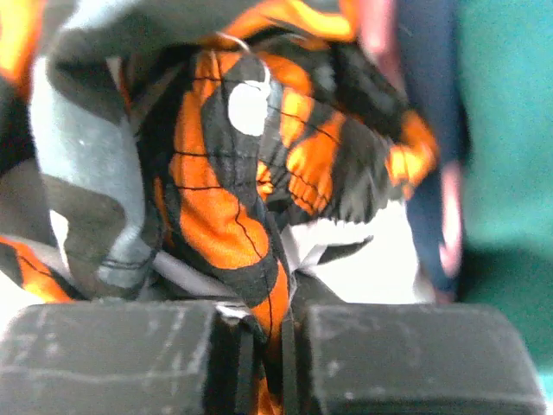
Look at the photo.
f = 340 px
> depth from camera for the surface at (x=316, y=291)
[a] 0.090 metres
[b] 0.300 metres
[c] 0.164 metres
[a]
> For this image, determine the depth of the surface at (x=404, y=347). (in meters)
0.031 metres
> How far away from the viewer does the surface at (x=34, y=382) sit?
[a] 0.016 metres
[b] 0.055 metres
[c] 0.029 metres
[c]
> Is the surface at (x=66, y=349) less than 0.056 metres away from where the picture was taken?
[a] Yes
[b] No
[a]
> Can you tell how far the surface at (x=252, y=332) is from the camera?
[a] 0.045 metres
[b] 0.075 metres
[b]
